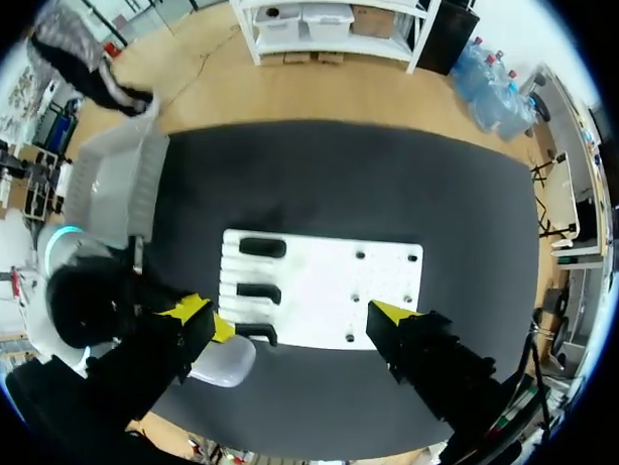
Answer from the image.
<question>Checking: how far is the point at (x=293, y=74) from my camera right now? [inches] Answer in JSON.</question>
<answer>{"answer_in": 45.6}</answer>
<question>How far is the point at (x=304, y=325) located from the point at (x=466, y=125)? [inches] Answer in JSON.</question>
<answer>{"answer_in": 63.7}</answer>
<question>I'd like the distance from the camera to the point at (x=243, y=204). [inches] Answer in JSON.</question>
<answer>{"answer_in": 12.3}</answer>
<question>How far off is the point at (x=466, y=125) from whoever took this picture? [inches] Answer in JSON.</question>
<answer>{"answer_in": 41.5}</answer>
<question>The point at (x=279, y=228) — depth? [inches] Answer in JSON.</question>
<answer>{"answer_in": 12.0}</answer>
